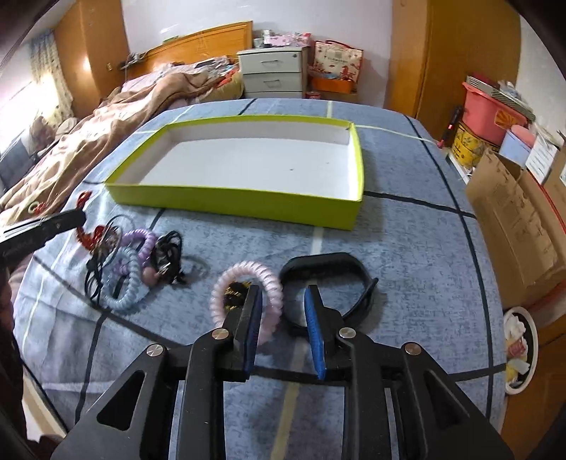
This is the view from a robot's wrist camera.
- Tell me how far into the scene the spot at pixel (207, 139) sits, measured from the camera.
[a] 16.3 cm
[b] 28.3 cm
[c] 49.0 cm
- [b] 28.3 cm
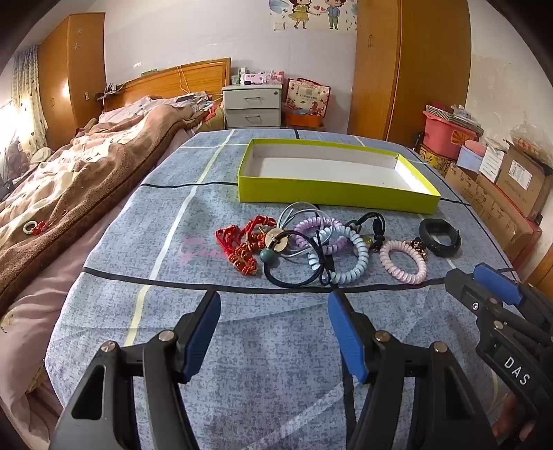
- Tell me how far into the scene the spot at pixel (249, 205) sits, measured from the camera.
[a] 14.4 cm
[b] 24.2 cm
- [b] 24.2 cm
